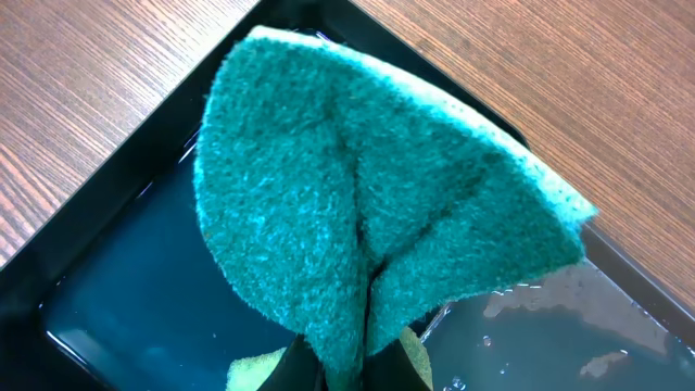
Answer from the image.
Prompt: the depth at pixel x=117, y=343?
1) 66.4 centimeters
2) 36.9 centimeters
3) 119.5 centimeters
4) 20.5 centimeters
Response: 4

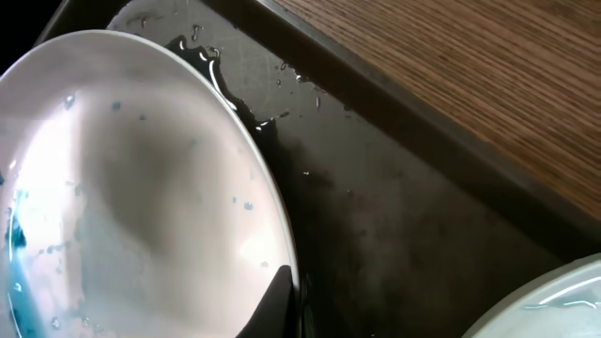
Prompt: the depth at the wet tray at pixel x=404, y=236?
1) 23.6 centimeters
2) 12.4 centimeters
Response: 2

